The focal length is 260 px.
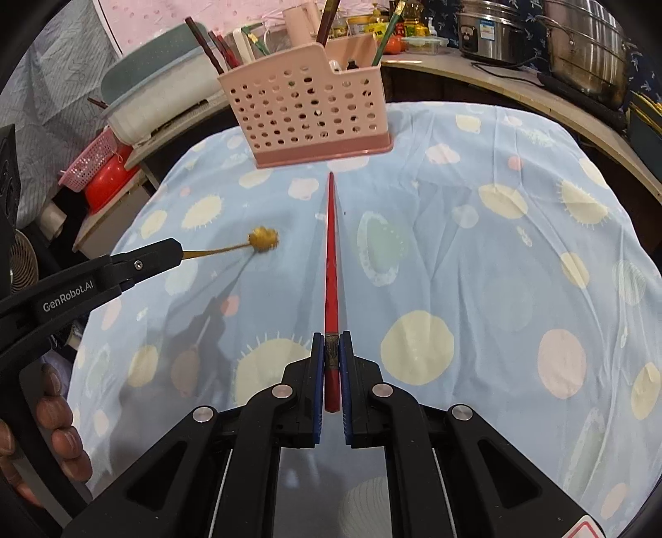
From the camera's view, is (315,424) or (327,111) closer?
(315,424)

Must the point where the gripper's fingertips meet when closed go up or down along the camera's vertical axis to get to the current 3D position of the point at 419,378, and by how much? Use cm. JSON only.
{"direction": "down", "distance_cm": 2.2}

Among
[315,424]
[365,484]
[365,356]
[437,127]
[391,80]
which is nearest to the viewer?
[315,424]

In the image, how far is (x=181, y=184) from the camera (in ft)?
1.153

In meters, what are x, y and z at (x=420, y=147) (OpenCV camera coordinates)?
(0.103, -0.155, 0.264)

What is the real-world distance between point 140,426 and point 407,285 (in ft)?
0.823

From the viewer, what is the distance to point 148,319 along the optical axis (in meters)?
0.212

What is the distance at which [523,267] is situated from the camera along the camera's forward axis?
0.155 metres

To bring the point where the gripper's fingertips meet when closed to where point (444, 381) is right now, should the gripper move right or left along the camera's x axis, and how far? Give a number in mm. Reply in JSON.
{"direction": "right", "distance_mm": 64}

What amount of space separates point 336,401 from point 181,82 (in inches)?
31.72

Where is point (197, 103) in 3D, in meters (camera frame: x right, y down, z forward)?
(-0.400, -0.518, 0.547)

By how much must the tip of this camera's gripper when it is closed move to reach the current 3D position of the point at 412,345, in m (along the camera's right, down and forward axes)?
(0.048, 0.005, 0.021)

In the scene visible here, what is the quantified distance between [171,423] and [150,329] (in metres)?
0.101

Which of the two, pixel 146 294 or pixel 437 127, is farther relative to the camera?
pixel 437 127

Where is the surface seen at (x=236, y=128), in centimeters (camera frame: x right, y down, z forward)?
(-19.2, -29.9, 42.1)

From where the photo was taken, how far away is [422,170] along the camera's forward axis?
23.8cm

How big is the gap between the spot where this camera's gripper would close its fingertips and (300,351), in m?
0.043

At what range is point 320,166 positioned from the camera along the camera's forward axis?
0.927 feet

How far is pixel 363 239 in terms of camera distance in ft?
0.673

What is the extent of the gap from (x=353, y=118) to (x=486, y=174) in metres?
0.157

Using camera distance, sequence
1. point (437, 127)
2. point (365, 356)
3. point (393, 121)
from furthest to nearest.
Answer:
point (393, 121) > point (437, 127) > point (365, 356)

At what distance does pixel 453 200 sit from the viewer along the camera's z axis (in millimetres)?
206

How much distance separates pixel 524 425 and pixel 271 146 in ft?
1.216

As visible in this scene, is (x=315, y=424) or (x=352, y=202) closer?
(x=315, y=424)

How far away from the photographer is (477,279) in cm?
16.2

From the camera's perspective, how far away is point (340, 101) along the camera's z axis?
227mm

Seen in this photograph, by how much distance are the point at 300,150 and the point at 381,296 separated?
217 millimetres
